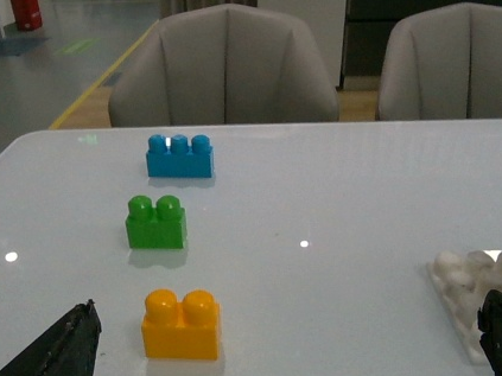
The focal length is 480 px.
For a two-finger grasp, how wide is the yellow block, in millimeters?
65 mm
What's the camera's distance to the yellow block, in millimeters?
393 mm
